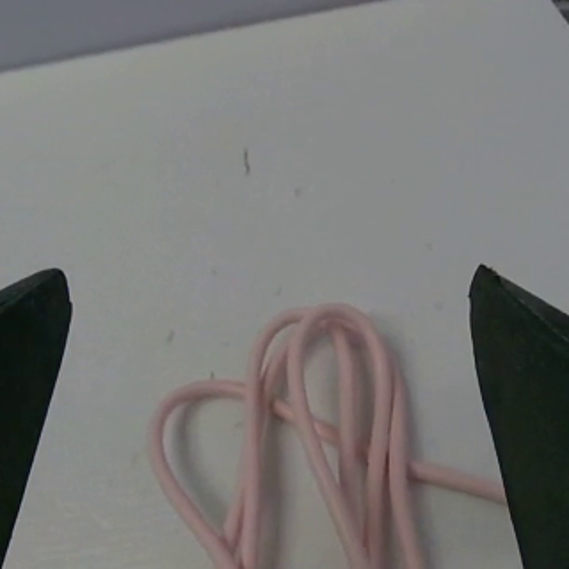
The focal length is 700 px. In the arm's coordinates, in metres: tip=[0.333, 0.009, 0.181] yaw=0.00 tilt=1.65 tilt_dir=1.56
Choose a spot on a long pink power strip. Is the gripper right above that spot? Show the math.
Long pink power strip: at (368, 495)
Going straight down, the gripper lands at: (347, 546)
Error right in the image ≈ 0.008 m
Error up in the image ≈ 0.026 m
Image right, in the arm's axes = (cos(yaw), sin(yaw)) = (cos(0.00), sin(0.00)) = (1.000, 0.000)
Image up, in the arm's axes = (-sin(yaw), cos(yaw)) = (0.000, 1.000)
Move = error right * image right + error up * image up = 0.008 * (1.000, 0.000) + 0.026 * (0.000, 1.000) = (0.008, 0.026) m
Target = tip + move = (0.333, 0.009) + (0.008, 0.026) = (0.341, 0.035) m
Distance to move = sqrt(0.008^2 + 0.026^2) = 0.027 m
Lined up (within 0.02 m)? 0.027 >= 0.02, so no
